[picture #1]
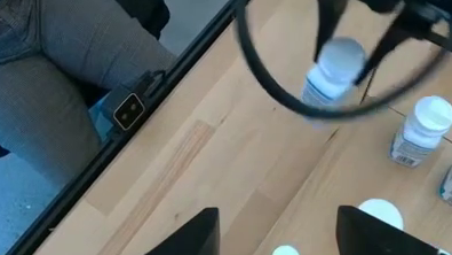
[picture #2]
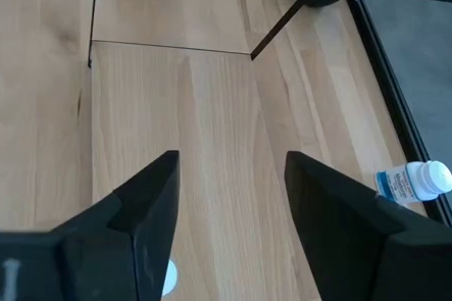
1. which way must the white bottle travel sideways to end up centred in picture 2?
Left
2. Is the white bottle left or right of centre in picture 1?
Right
